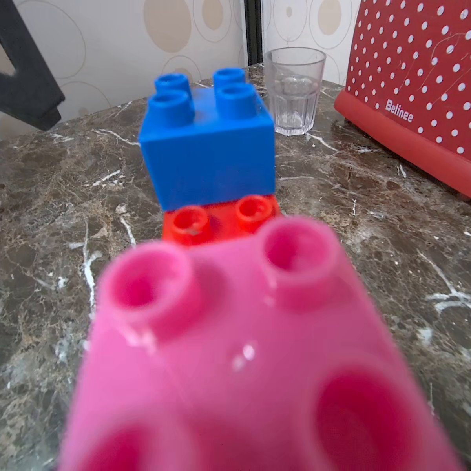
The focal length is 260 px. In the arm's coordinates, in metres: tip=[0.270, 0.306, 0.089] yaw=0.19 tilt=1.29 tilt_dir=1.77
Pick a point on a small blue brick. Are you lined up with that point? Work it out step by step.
Small blue brick: at (209, 150)
Going straight down, the gripper lands at: (269, 441)
Error right in the picture ~ -0.011 m
Error up in the picture ~ 0.023 m
Picture right, in the arm's axes = (cos(yaw), sin(yaw)) = (cos(0.19), sin(0.19)) = (0.982, 0.189)
Picture up, in the arm's axes = (-sin(yaw), cos(yaw)) = (-0.189, 0.982)
Move = error right * picture right + error up * picture up = -0.011 * (0.982, 0.189) + 0.023 * (-0.189, 0.982) = (-0.015, 0.021) m
New position = tip + move = (0.270, 0.306) + (-0.015, 0.021) = (0.255, 0.327) m
Distance to move = sqrt((-0.015)**2 + 0.021**2) = 0.026 m
Lined up (within 0.02 m)? 0.026 >= 0.02, so no
